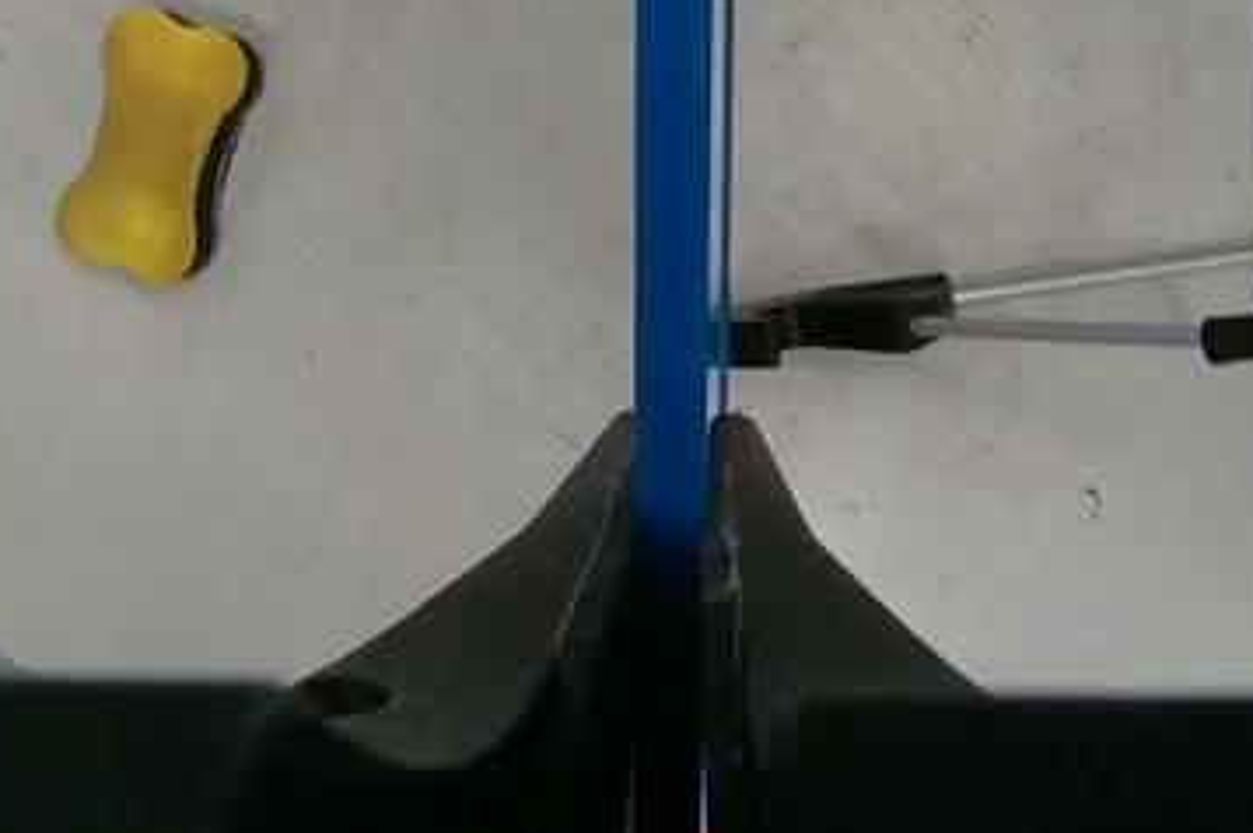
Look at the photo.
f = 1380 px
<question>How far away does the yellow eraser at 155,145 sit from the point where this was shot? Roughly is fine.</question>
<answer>37 cm</answer>
